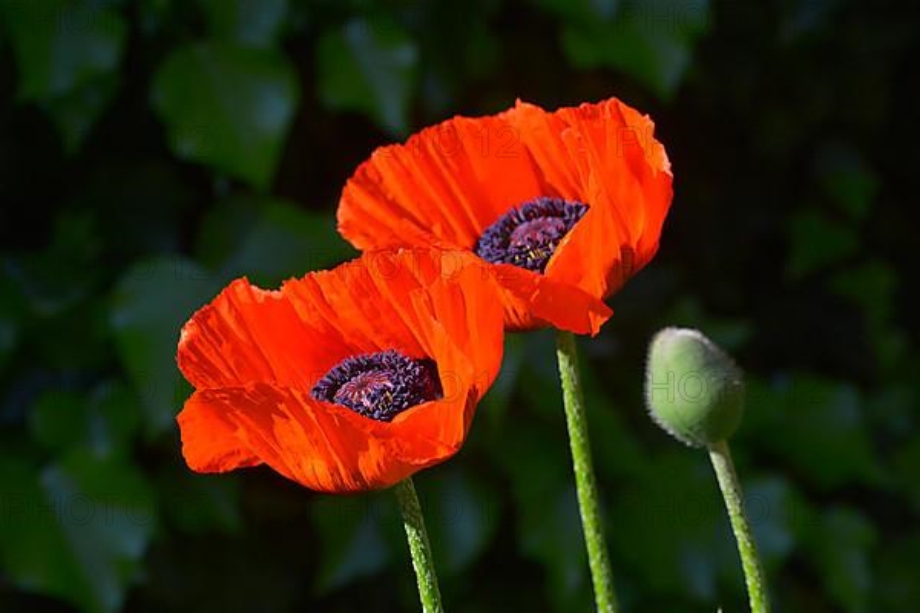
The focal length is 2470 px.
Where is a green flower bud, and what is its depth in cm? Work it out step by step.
Pixel: (693, 388)
Edges: (664, 328), (718, 442)
Span in pixels = √((718 - 664)² + (442 - 328)²) = 126 px
True span ≈ 3.6 cm
Depth = focal length · true span / span in pixels = 2470 · 3.6 / 126 = 70.6 cm
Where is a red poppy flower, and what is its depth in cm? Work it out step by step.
Pixel: (523, 203)
Edges: (342, 193), (664, 212)
Span in pixels = √((664 - 342)² + (212 - 193)²) = 323 px
True span ≈ 9.9 cm
Depth = focal length · true span / span in pixels = 2470 · 9.9 / 323 = 75.7 cm
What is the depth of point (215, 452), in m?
0.68
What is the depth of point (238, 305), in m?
0.70
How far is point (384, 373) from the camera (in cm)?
69.3
